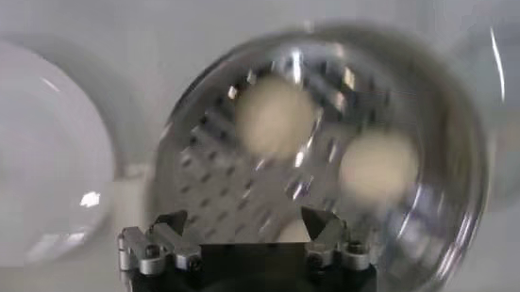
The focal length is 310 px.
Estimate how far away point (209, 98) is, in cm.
28.8
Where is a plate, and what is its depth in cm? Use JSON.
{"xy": [19, 160], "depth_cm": 43.0}
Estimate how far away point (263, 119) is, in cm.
27.5
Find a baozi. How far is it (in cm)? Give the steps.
Position in the image: (277, 115)
Edge pixels: (254, 153), (293, 84)
Size in the image = sqrt((293 - 254)**2 + (153 - 84)**2) = 79 px
Real size ~ 7.2 cm
Distance = focal length * real size / size in the image = 310 * 7.2 / 79 = 28.3 cm
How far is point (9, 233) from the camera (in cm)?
45.2
